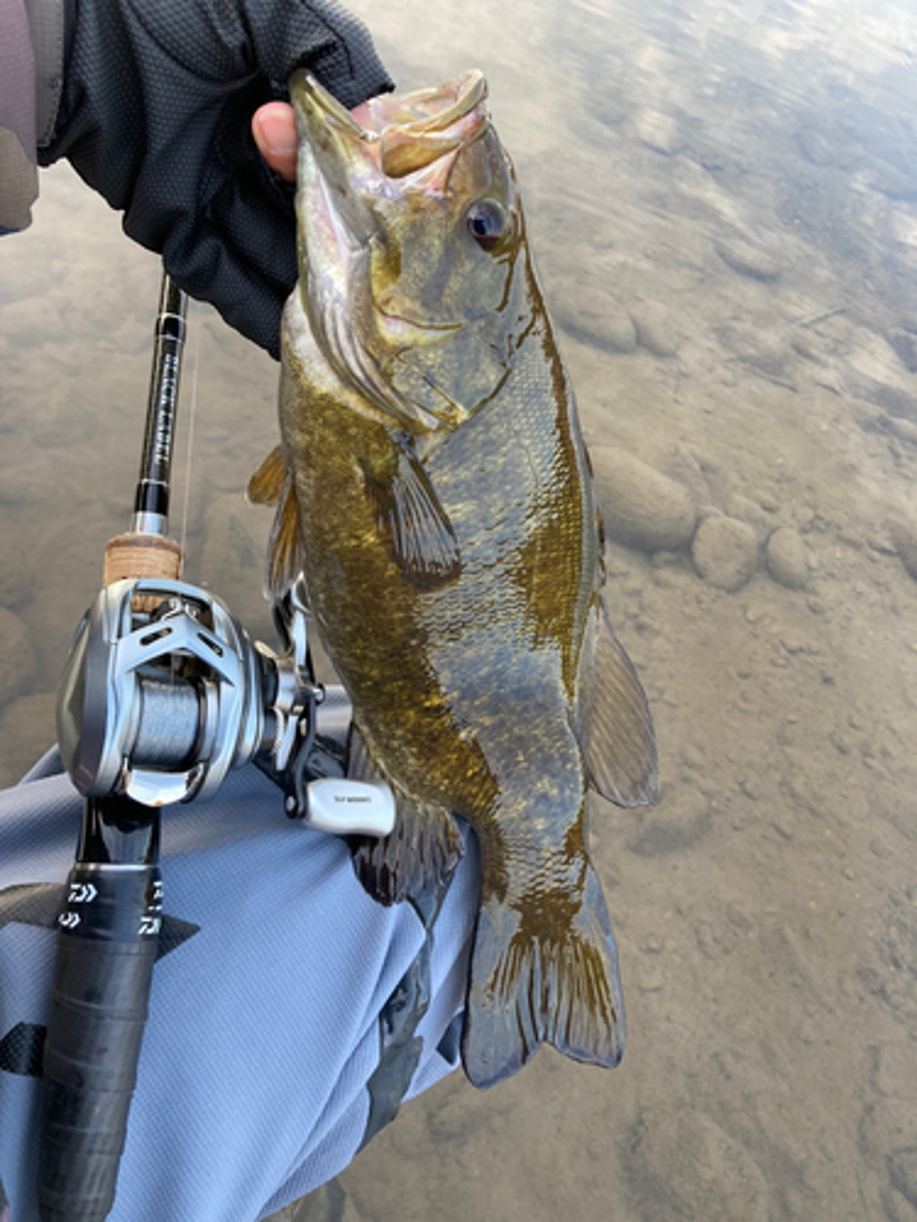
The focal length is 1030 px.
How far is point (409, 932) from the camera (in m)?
0.395
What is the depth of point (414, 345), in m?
0.345
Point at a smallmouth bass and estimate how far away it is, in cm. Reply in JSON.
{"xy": [456, 548], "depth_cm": 36.1}
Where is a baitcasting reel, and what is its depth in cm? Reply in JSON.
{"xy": [206, 707], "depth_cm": 32.5}
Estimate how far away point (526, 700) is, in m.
0.393
